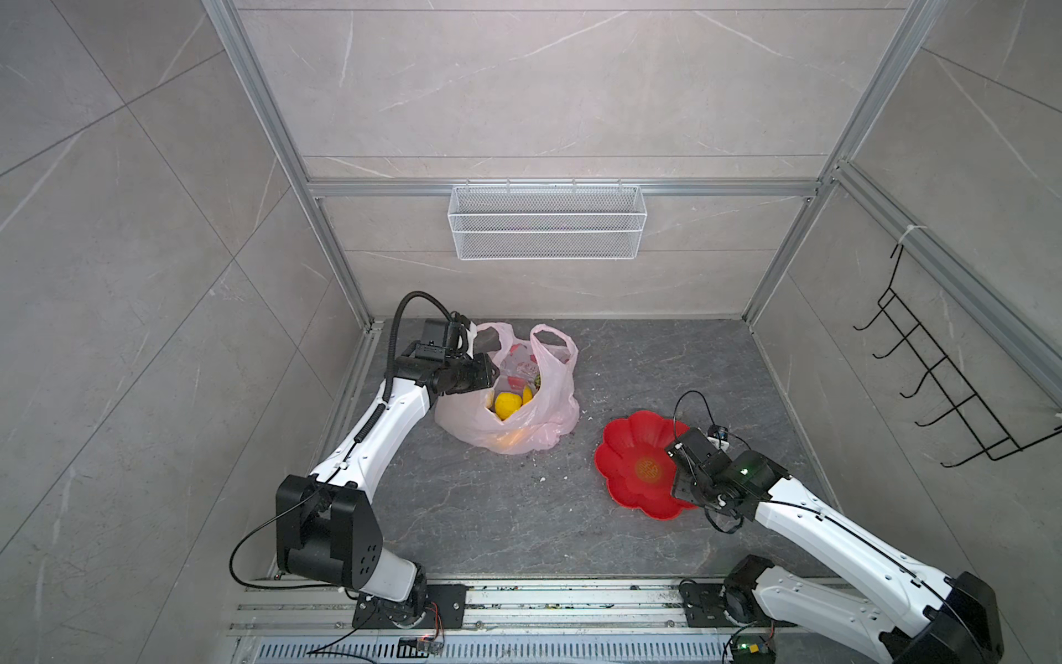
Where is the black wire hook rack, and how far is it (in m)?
(930, 360), 0.713 m
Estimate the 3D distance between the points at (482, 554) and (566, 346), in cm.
48.7
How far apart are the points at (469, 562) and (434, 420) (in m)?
0.33
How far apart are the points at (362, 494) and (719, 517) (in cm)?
74.7
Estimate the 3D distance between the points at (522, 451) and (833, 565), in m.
0.61
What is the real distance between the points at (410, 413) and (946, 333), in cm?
88.5
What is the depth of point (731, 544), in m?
0.82
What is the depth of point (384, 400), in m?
0.53
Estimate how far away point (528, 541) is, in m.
0.82
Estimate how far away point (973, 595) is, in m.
0.40
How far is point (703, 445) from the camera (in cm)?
62.4
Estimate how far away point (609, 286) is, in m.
1.18
